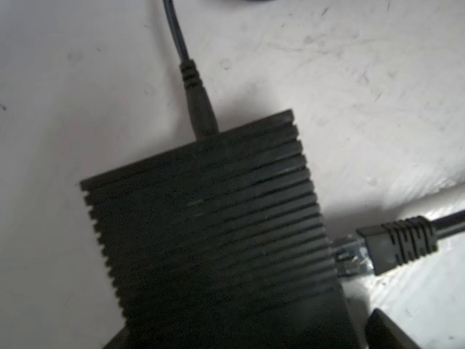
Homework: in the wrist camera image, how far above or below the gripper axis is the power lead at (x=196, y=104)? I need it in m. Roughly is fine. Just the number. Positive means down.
-0.07
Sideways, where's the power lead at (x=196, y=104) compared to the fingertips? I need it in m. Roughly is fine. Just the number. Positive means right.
-0.02
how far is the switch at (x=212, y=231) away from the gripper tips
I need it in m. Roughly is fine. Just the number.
0.04
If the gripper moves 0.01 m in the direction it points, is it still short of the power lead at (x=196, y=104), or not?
yes
